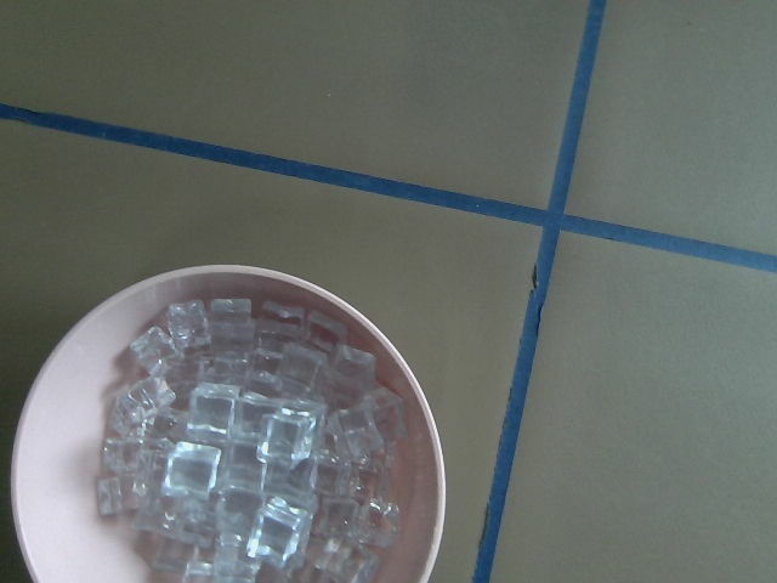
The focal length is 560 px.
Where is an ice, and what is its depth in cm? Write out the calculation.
Pixel: (192, 462)
Endpoints: (187, 495), (196, 444)
Size in pixels = sqrt((196 - 187)**2 + (495 - 444)**2) = 52 px
Real size ~ 2.8 cm
Depth = focal length * real size / size in pixels = 560 * 2.8 / 52 = 30.2 cm
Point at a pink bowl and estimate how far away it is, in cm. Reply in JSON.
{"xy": [68, 543], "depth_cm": 28.7}
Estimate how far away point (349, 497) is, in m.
0.30
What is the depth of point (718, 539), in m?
0.34
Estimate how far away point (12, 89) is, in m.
0.36
